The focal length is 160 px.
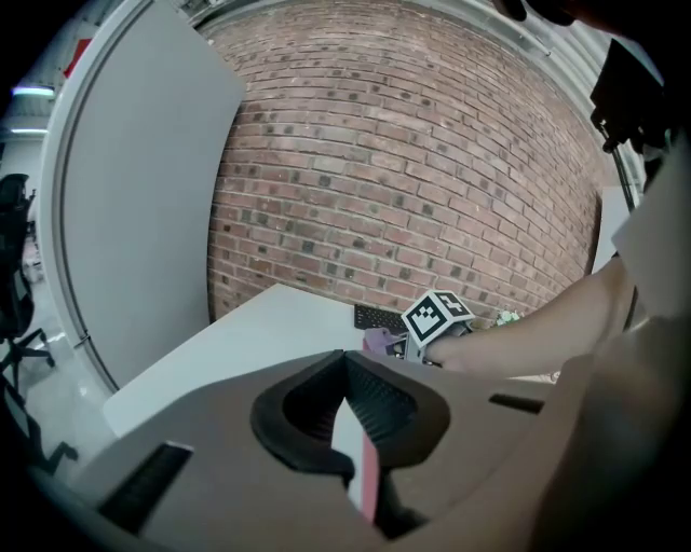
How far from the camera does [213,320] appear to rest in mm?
699

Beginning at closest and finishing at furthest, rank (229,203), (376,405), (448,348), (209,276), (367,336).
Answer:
(376,405), (448,348), (367,336), (229,203), (209,276)

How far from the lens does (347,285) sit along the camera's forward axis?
1.930ft

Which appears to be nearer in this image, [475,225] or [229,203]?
[475,225]

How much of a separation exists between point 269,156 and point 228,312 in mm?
697

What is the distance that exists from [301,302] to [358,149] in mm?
545

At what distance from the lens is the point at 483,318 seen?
57.7 centimetres

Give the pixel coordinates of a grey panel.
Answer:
(140, 215)

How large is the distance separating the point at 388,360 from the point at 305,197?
55.6 centimetres

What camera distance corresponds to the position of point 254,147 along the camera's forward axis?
480 mm

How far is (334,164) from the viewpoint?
0.484m

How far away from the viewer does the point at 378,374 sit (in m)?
0.073

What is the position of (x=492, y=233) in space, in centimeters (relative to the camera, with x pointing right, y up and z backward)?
(57.3, 15.5, -48.8)

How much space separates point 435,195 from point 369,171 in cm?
23.7

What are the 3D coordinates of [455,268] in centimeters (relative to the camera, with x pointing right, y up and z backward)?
(41.4, 1.7, -53.9)

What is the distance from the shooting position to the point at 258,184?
51.9 cm

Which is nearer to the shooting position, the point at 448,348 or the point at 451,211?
the point at 448,348

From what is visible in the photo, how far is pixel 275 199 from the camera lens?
1.738 feet
